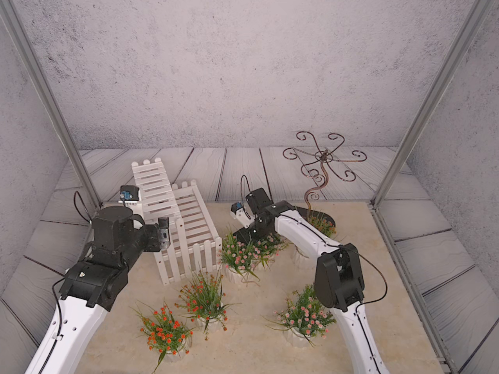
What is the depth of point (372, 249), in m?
1.079
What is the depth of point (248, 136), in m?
1.046
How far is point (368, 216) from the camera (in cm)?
119.4
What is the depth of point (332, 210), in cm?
121.4
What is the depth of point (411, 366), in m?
0.824
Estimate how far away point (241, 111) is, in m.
0.977
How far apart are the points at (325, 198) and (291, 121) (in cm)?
40.9
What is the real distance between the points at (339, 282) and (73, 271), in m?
0.512
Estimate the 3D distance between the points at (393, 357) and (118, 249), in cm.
81.1
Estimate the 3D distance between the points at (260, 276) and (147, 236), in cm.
50.5
